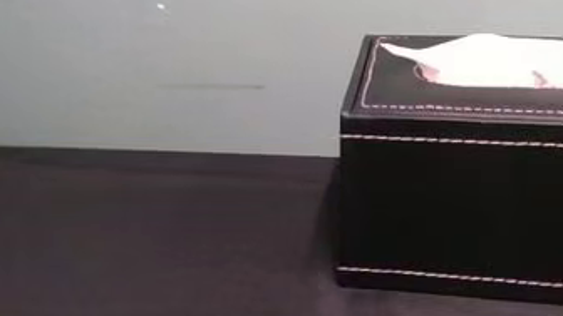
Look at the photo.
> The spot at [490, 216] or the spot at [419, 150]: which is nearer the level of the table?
spot at [490, 216]
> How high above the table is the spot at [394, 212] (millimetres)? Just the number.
46
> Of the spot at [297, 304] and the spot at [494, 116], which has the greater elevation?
spot at [494, 116]
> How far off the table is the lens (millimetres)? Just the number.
210
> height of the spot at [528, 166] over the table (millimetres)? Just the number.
75
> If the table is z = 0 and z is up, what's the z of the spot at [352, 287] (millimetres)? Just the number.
0
